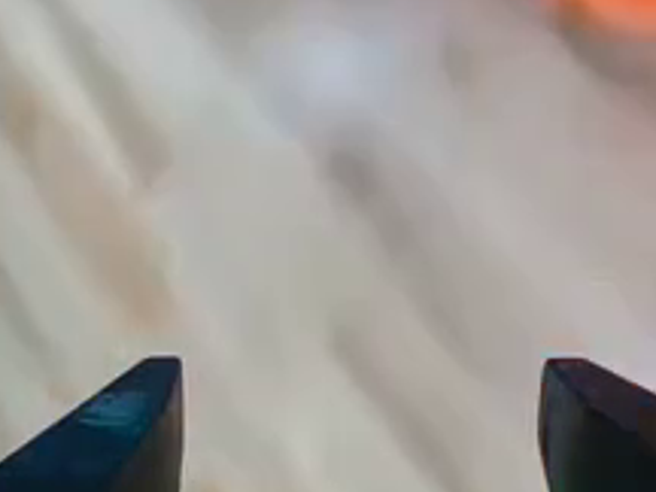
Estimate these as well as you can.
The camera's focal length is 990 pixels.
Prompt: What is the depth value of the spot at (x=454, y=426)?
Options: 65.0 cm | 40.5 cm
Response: 40.5 cm

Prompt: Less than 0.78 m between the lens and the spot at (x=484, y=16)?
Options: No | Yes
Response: Yes

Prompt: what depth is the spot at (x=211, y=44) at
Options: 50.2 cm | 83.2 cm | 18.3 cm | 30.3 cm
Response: 50.2 cm

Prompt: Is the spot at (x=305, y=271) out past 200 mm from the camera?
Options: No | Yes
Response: Yes

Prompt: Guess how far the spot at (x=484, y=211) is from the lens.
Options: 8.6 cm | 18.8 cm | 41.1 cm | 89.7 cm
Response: 41.1 cm

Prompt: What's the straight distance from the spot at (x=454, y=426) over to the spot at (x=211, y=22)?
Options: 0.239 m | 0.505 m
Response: 0.239 m

